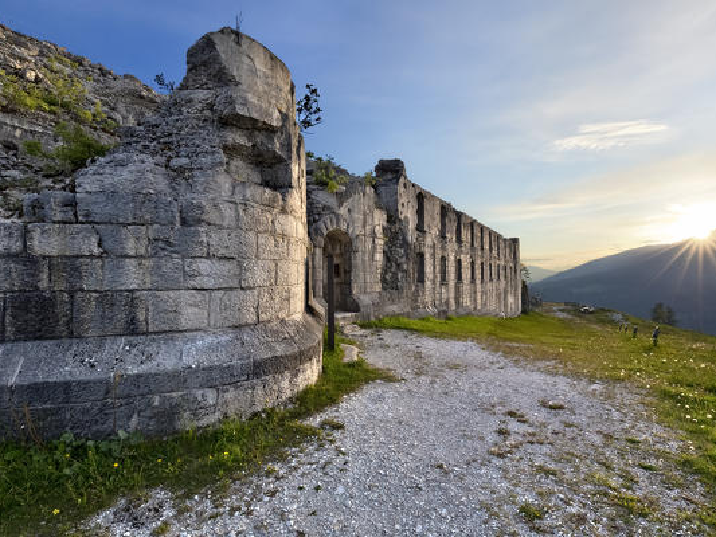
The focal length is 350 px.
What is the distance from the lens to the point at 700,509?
2660 millimetres

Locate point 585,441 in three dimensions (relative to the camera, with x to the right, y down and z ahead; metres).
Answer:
(2.51, 1.90, 3.80)

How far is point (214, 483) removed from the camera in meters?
2.94

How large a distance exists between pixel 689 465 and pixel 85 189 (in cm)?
659

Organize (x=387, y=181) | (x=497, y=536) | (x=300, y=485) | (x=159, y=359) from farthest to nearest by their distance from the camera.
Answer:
(x=387, y=181) → (x=159, y=359) → (x=300, y=485) → (x=497, y=536)

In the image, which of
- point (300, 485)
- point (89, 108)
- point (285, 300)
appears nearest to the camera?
point (300, 485)

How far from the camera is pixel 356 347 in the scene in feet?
26.0

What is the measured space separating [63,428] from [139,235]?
1.93 m

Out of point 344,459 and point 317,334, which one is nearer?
point 344,459

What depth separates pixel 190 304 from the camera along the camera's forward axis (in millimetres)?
3895

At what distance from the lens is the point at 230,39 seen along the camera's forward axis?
4.46 metres

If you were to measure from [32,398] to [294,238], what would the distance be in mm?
3218

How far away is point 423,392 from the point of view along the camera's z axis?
5.22 metres

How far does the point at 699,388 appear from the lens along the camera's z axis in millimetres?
5653

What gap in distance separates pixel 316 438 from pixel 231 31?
5.02 m

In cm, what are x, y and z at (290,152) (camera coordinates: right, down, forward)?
(-94, -163, 493)

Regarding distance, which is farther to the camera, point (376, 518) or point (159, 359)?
point (159, 359)

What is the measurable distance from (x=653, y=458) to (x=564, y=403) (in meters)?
1.53

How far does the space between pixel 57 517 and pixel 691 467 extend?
536cm

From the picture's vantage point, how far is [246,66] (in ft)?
14.9

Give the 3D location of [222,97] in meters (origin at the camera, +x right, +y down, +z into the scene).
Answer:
(-1.69, -2.14, 4.40)

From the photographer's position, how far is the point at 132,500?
2720 millimetres

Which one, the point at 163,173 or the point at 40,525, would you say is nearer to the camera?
the point at 40,525
